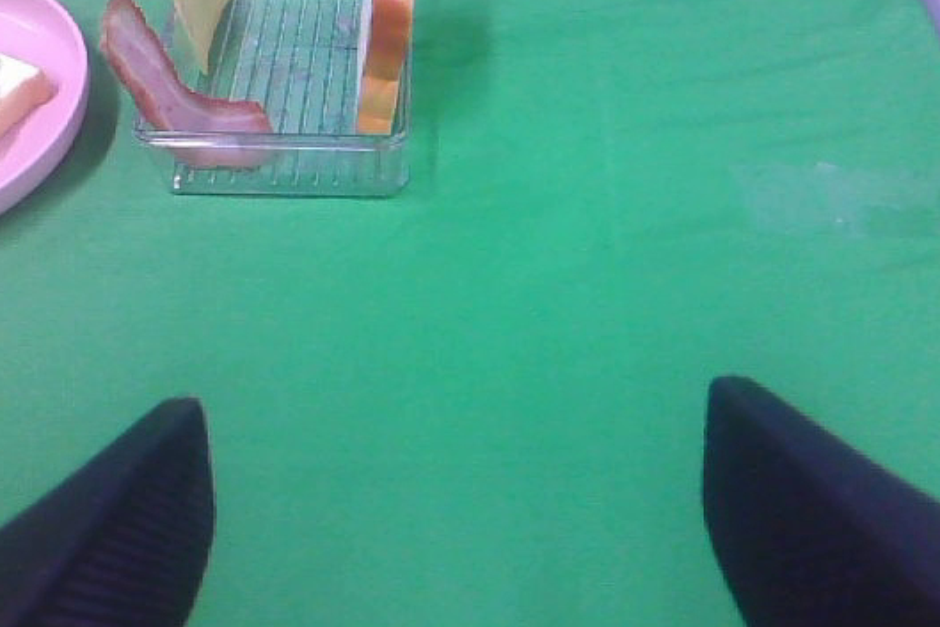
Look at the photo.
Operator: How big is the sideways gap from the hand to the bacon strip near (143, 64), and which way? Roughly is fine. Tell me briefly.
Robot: 139 mm left or so.
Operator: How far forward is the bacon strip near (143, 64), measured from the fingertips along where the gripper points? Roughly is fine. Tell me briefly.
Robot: 333 mm.
